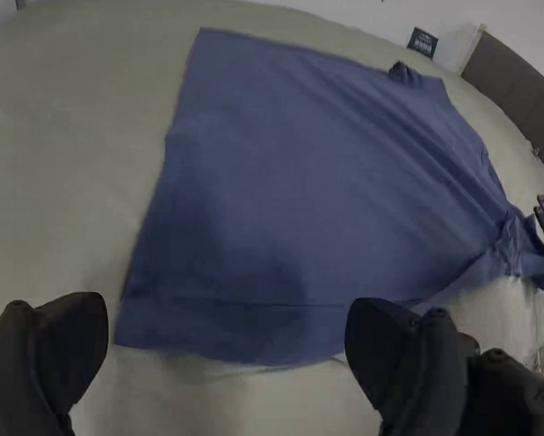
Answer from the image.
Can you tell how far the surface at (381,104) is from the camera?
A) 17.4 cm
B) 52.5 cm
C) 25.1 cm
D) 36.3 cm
D
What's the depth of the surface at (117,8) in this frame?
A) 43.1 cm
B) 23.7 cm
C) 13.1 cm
A
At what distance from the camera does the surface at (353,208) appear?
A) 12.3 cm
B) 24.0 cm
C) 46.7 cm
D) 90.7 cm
B
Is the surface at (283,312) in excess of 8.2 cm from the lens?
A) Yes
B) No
A
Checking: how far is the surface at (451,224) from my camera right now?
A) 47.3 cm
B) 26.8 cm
B
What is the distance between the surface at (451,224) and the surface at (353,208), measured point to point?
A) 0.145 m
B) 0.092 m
A
